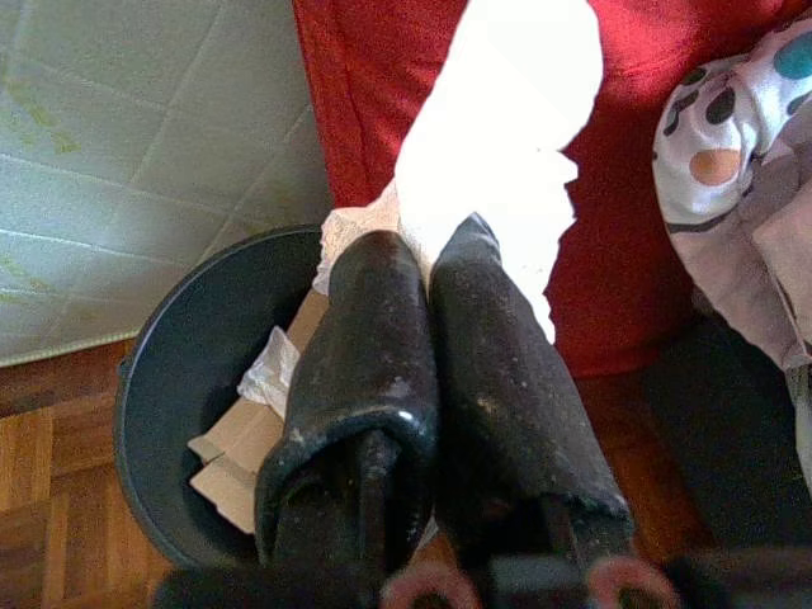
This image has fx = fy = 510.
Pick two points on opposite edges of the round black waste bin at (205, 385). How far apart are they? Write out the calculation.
Physical size ≈ 23.8 cm
Opposite edges: (169, 557), (235, 245)
Size in pixels = sqrt((235 - 169)^2 + (557 - 245)^2) = 319 px
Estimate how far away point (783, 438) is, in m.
0.40
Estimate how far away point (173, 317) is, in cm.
42.4
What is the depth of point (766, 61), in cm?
26.3
